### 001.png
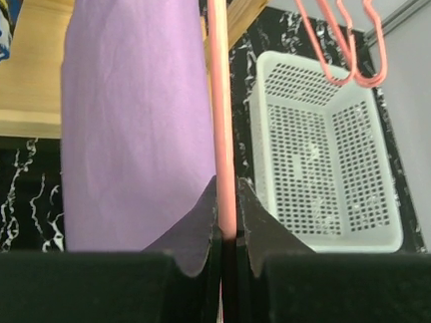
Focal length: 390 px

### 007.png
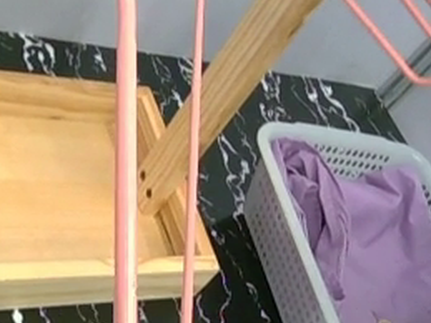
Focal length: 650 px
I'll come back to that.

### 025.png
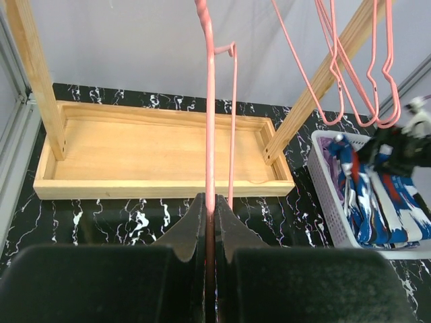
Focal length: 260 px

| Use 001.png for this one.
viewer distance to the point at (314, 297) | 3.2 cm. |
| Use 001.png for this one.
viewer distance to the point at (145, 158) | 17.2 cm. |
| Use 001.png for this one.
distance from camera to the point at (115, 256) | 3.5 cm. |
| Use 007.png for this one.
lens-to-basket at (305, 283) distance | 61.0 cm. |
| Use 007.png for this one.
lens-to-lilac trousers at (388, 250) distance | 77.1 cm. |
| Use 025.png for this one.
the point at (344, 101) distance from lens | 97.2 cm. |
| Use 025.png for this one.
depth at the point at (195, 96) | 83.2 cm. |
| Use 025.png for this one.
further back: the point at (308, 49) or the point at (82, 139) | The point at (308, 49). |
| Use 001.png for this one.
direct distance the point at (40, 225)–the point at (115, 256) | 55.3 cm. |
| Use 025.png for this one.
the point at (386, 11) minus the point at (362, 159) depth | -21.2 cm. |
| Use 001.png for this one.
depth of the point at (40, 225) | 53.5 cm. |
